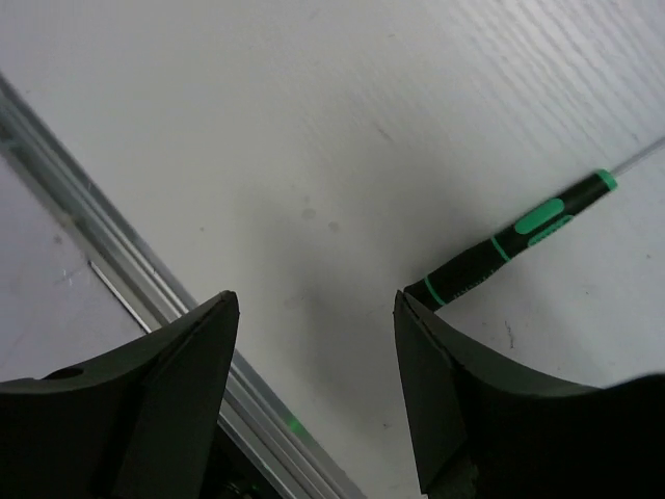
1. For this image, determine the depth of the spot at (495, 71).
Approx. 6.5 in.
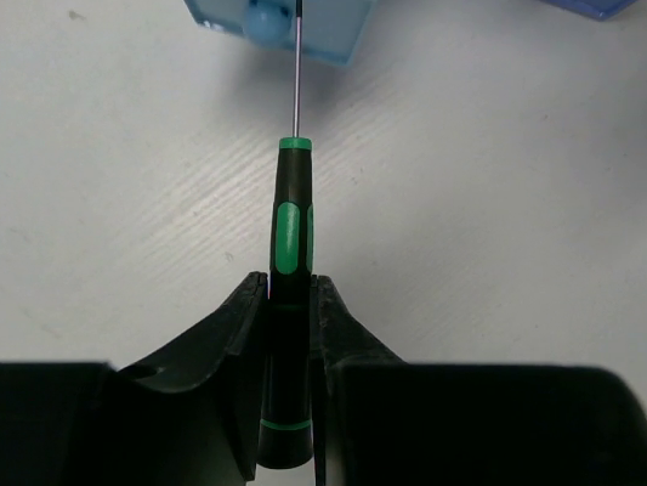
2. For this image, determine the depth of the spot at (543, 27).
Approx. 11.7 in.
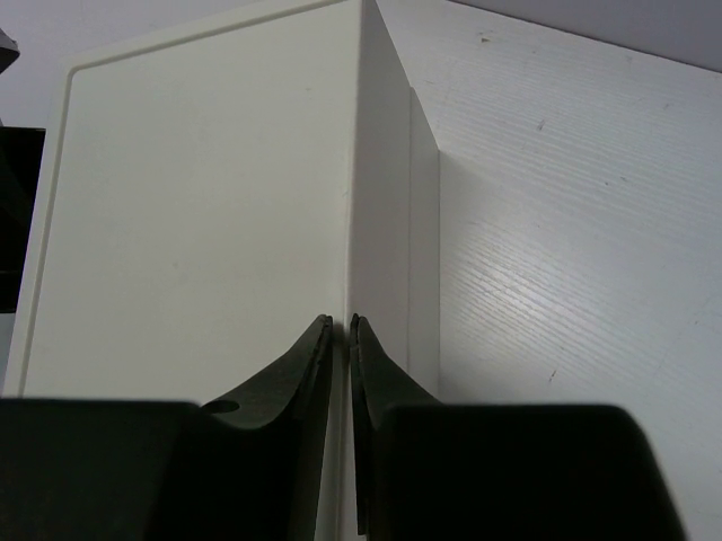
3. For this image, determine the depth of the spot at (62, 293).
Approx. 7.5 in.
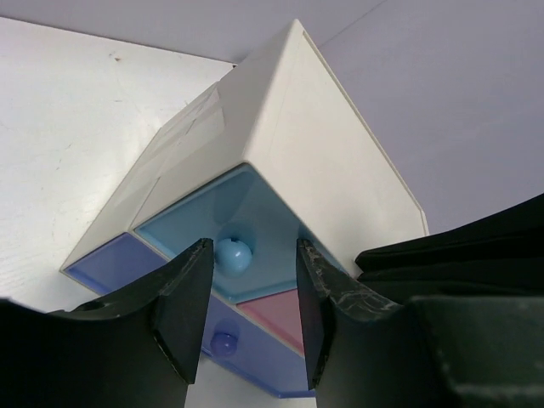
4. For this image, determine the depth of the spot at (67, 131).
Approx. 9.5 in.
